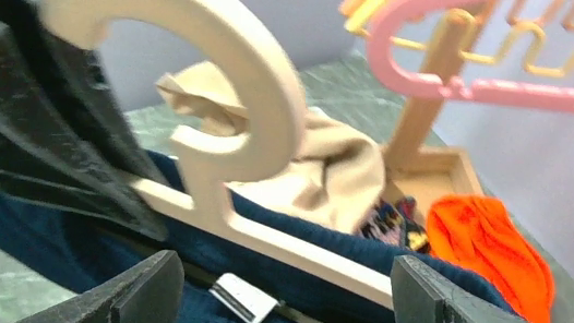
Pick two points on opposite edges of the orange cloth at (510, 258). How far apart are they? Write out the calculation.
Physical size ≈ 17.3 cm
Edge pixels: (433, 205), (554, 289)
Size in the image = √((554 − 433)² + (289 − 205)²) = 147 px
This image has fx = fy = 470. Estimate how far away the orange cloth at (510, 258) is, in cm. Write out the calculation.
Distance from the camera = focal length × physical size ÷ size in the image = 470 × 17.3 ÷ 147 = 55.3 cm
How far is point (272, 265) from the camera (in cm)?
23.8
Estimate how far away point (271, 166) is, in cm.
14.6
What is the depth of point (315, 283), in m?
0.229
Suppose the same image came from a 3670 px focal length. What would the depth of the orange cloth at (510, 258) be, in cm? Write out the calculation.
Distance from the camera = focal length × physical size ÷ size in the image = 3670 × 17.3 ÷ 147 = 431.9 cm
